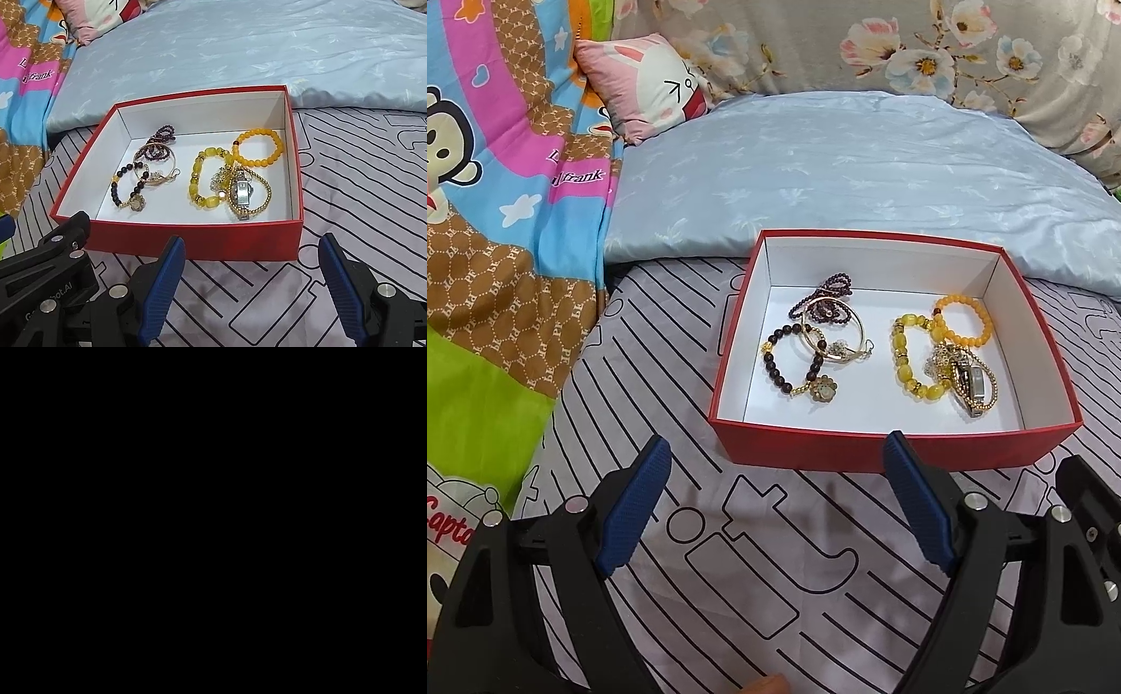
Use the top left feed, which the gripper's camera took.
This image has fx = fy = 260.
the red box at column 192, row 239 depth estimate: 0.193m.
distance from camera to the small watch at column 242, row 198: 0.245m.
range offset the point at column 119, row 144 behind the point at column 179, row 297: 0.137m.
Euclidean the red box at column 192, row 239–the small watch at column 242, row 198: 0.074m.
